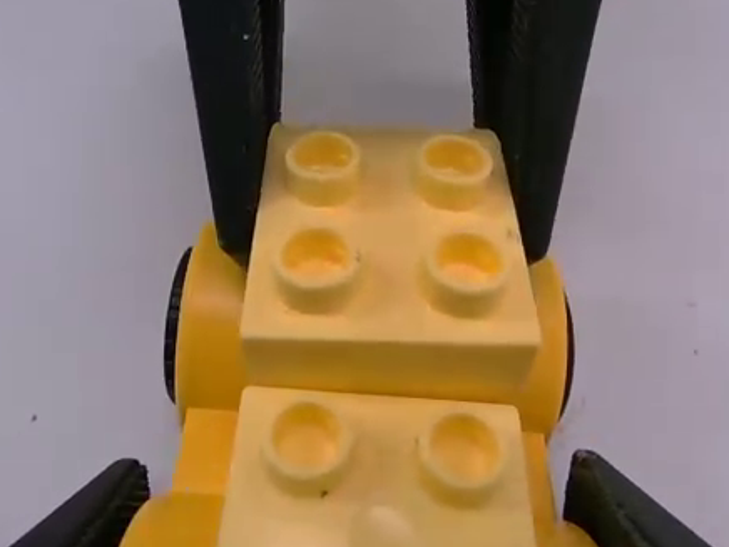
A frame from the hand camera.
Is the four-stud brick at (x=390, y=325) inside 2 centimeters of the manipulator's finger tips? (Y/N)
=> N
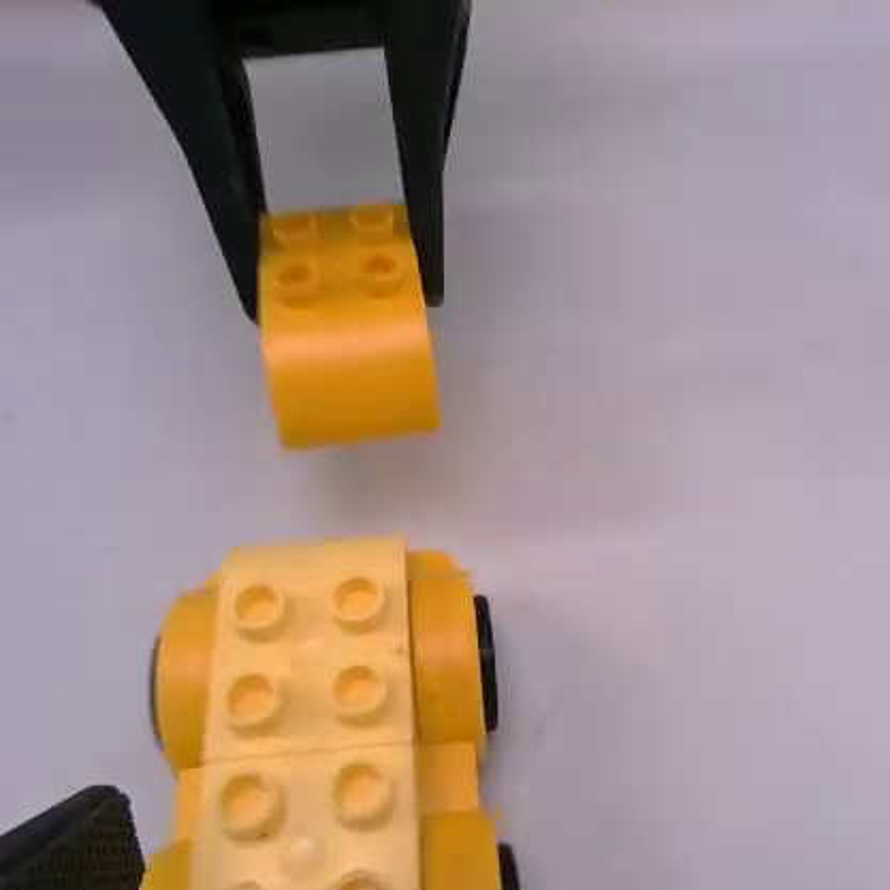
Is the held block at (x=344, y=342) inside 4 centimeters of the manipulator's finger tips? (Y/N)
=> N
